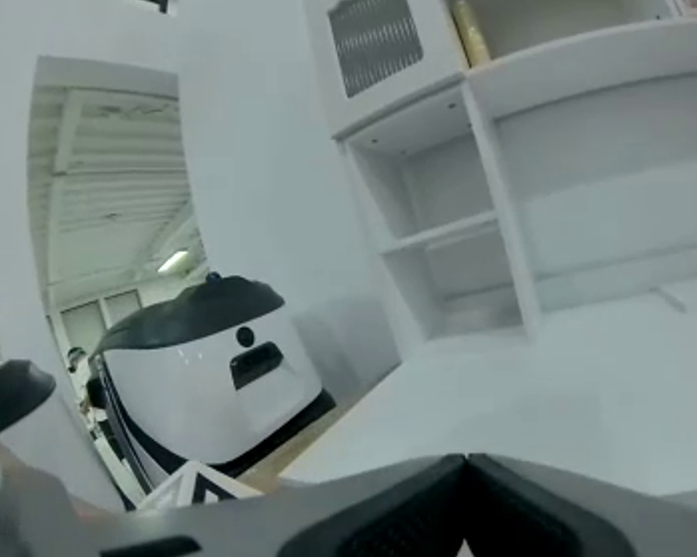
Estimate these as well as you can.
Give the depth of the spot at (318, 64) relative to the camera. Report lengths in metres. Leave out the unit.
0.632

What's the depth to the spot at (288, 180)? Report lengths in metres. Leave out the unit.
1.117

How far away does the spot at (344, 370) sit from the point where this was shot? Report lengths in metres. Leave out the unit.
1.118

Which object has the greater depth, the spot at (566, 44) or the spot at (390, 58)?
spot at (390, 58)

